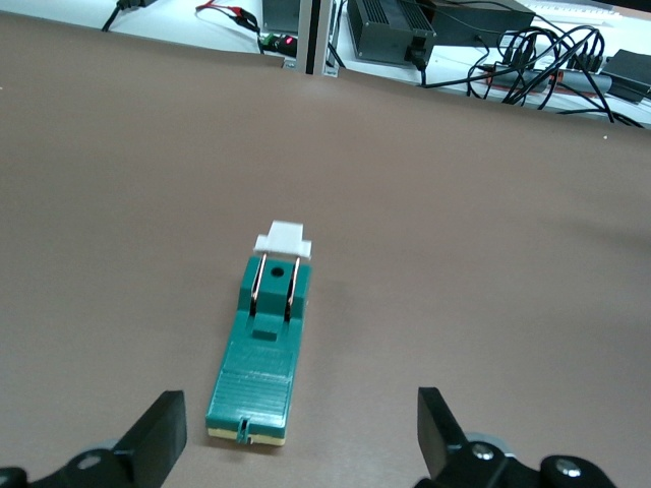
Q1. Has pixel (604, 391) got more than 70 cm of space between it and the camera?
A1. Nope.

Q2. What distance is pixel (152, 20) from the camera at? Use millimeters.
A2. Roughly 613 mm from the viewpoint.

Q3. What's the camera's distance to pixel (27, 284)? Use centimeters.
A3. Depth: 27.3 cm.

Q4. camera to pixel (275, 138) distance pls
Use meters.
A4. That's 0.433 m.

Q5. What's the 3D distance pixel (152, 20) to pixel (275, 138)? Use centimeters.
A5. Close to 36.9 cm.

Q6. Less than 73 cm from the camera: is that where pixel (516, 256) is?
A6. Yep.

